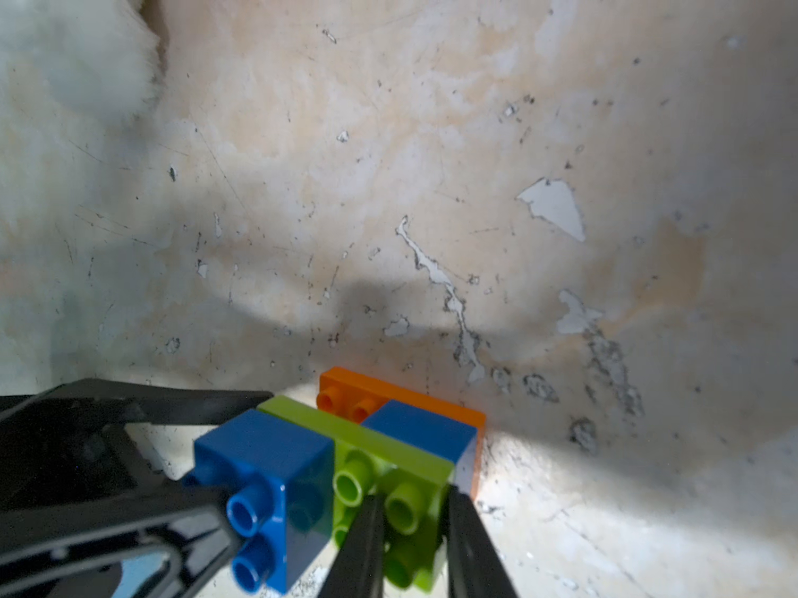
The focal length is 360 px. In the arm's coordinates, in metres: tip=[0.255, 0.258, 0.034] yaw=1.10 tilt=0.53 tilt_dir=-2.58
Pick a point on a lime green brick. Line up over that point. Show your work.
Lime green brick: pixel (378, 466)
Going straight down, the gripper lands at: (407, 514)
Error right in the picture ≈ -0.005 m
Error up in the picture ≈ 0.016 m
Picture right, in the arm's axes = (cos(yaw), sin(yaw)) = (cos(1.10), sin(1.10)) = (0.454, 0.891)
Picture up, in the arm's axes = (-sin(yaw), cos(yaw)) = (-0.891, 0.454)
Move = error right × picture right + error up × picture up = -0.005 × (0.454, 0.891) + 0.016 × (-0.891, 0.454) = (-0.017, 0.003) m
Goal = tip + move = (0.255, 0.258) + (-0.017, 0.003) = (0.238, 0.261) m
Distance to move = √((-0.017)² + 0.003²) = 0.017 m
Lined up before the move (within 0.02 m)? 0.017 < 0.02, so yes
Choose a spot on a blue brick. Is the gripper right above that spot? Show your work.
Blue brick: pixel (293, 527)
Going straight down, the gripper lands at: (407, 514)
Error right in the picture ≈ -0.021 m
Error up in the picture ≈ 0.003 m
Picture right, in the arm's axes = (cos(yaw), sin(yaw)) = (cos(1.10), sin(1.10)) = (0.454, 0.891)
Picture up, in the arm's axes = (-sin(yaw), cos(yaw)) = (-0.891, 0.454)
Move = error right × picture right + error up × picture up = -0.021 × (0.454, 0.891) + 0.003 × (-0.891, 0.454) = (-0.012, -0.017) m
Goal = tip + move = (0.255, 0.258) + (-0.012, -0.017) = (0.243, 0.241) m
Distance to move = √((-0.012)² + (-0.017)²) = 0.021 m
Lined up (within 0.02 m)? 0.021 ≥ 0.02, so no
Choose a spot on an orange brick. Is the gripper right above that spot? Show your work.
Orange brick: pixel (353, 394)
Going straight down, the gripper lands at: (407, 514)
Error right in the picture ≈ -0.030 m
Error up in the picture ≈ 0.019 m
Picture right, in the arm's axes = (cos(yaw), sin(yaw)) = (cos(1.10), sin(1.10)) = (0.454, 0.891)
Picture up, in the arm's axes = (-sin(yaw), cos(yaw)) = (-0.891, 0.454)
Move = error right × picture right + error up × picture up = -0.030 × (0.454, 0.891) + 0.019 × (-0.891, 0.454) = (-0.031, -0.018) m
Goal = tip + move = (0.255, 0.258) + (-0.031, -0.018) = (0.224, 0.240) m
Distance to move = √((-0.031)² + (-0.018)²) = 0.036 m
Lined up (within 0.02 m)? 0.036 ≥ 0.02, so no
